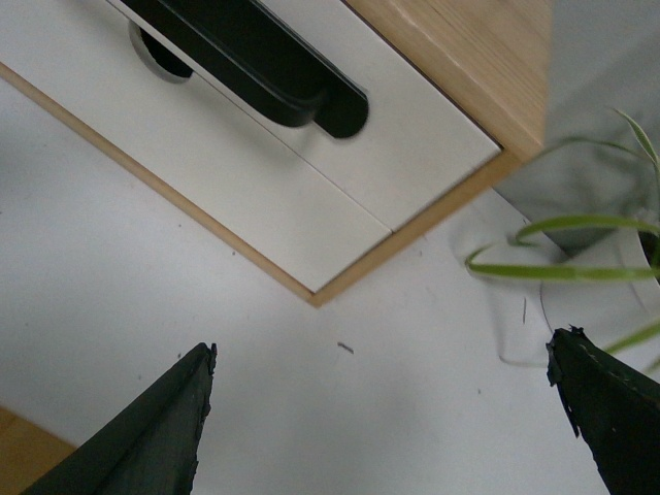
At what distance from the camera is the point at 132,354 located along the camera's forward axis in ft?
0.840

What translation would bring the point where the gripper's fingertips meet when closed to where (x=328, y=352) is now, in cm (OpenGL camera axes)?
(-0.9, -5.7, -22.8)

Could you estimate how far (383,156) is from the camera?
0.209 m

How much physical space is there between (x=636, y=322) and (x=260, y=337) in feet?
1.212

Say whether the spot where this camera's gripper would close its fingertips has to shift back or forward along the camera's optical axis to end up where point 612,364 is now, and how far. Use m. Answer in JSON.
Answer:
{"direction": "back", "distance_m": 0.020}

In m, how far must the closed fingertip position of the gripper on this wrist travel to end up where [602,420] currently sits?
0.051

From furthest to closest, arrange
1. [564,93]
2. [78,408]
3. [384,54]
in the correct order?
[564,93], [78,408], [384,54]

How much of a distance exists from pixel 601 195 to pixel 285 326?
0.442 meters

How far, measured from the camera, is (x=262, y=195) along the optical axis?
268 mm

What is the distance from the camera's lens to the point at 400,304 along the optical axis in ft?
1.287

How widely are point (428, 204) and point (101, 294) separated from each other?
0.693ft

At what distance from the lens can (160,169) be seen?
29.3cm

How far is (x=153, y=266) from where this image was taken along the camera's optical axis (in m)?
0.288

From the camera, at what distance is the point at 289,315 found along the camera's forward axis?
1.066 feet

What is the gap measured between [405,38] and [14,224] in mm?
256

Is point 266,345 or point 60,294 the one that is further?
point 266,345

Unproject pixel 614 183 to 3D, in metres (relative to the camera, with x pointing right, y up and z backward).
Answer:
(0.345, 0.085, -0.495)

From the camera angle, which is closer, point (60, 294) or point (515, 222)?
point (60, 294)

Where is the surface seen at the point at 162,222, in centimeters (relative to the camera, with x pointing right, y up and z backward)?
(-12.6, 2.3, -30.6)

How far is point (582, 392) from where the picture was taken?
86mm

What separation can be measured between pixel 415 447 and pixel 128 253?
26.4 cm

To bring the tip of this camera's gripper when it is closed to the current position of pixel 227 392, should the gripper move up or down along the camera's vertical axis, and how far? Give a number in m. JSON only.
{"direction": "down", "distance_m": 0.072}

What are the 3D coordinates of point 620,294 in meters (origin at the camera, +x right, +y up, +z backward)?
(0.303, -0.044, -0.425)

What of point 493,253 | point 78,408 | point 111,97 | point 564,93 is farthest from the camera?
point 493,253

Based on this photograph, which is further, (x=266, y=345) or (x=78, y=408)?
(x=266, y=345)

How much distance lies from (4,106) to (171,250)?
0.152 metres

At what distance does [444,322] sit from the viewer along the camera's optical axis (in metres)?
0.412
